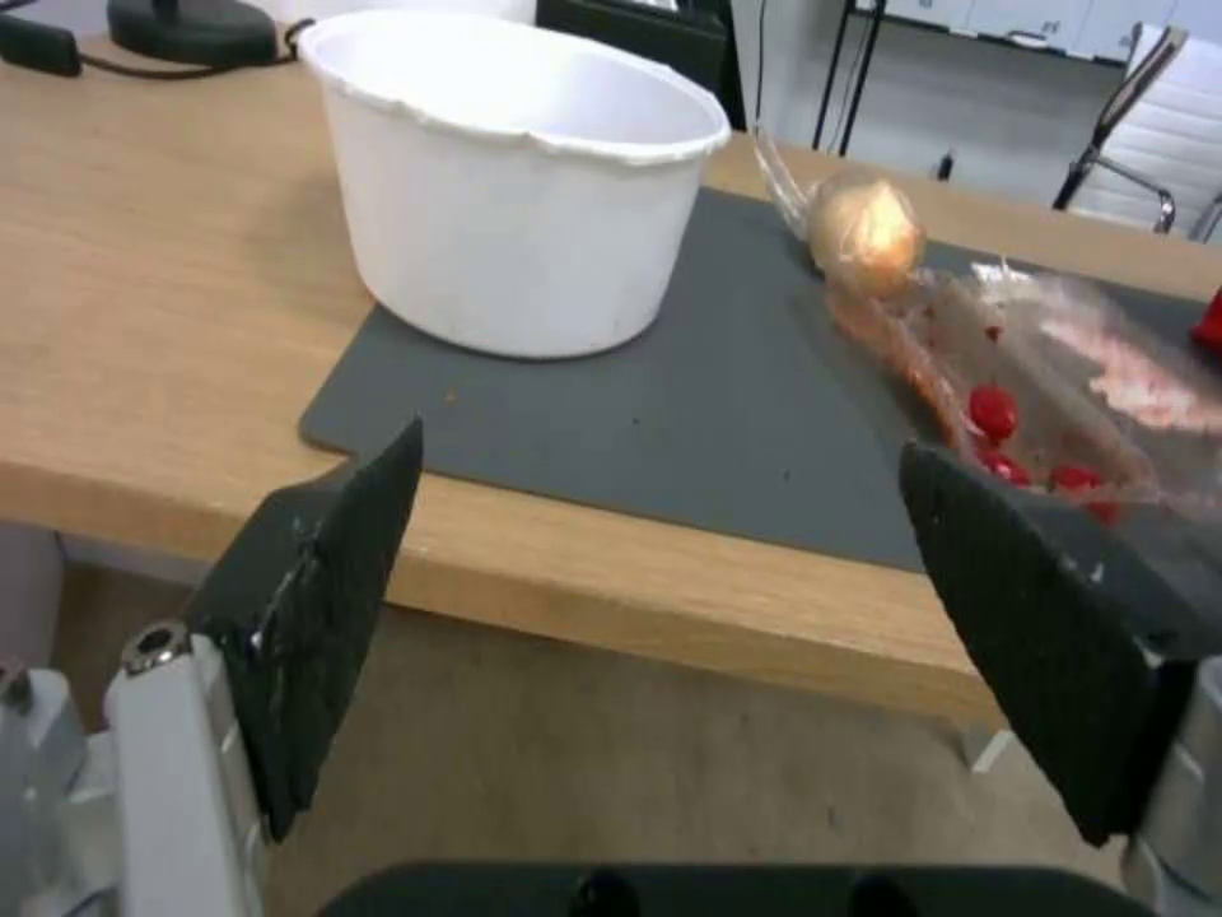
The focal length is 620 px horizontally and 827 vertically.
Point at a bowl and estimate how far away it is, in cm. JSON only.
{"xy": [509, 192], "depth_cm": 27.7}
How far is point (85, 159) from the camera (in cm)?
41.1
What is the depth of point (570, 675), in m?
1.157
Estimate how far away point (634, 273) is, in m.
0.325
